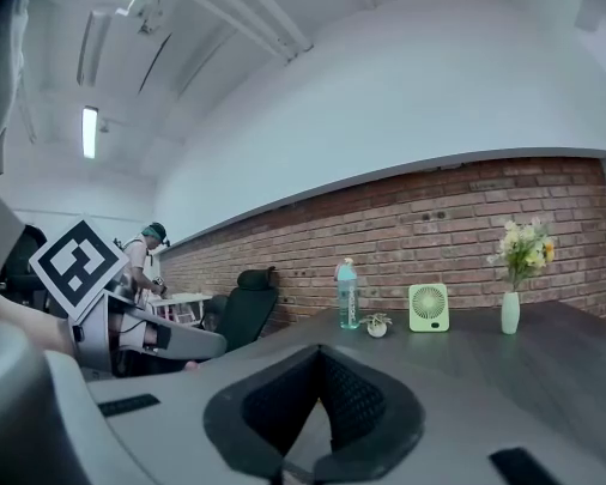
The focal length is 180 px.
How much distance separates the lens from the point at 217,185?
5.245ft

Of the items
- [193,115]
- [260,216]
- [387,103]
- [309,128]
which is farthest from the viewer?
[193,115]

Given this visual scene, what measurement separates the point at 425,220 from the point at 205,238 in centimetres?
204.5

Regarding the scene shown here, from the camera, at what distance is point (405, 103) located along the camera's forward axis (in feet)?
2.285

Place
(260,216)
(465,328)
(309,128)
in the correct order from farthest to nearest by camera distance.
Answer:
1. (260,216)
2. (309,128)
3. (465,328)

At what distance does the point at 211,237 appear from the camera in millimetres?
1849

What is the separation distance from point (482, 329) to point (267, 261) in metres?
1.257

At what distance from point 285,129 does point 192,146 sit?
183.3 cm

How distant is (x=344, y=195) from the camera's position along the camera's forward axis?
3.275ft

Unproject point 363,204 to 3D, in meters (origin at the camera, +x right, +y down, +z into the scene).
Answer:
(0.319, -0.210, 0.927)

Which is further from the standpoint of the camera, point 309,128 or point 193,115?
point 193,115

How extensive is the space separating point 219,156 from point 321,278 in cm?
152.3

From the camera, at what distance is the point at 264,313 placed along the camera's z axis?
96.7 centimetres

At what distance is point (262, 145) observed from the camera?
126.5 cm

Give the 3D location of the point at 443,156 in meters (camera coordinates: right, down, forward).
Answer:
(0.575, -0.380, 0.595)

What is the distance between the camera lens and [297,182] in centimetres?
103.5

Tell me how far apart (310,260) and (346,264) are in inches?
17.47

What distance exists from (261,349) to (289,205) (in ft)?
3.041

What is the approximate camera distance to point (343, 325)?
0.638 m

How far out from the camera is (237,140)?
1484 mm

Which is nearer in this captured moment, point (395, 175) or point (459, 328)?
point (459, 328)

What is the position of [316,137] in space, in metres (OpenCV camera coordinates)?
(0.068, -0.616, 0.988)
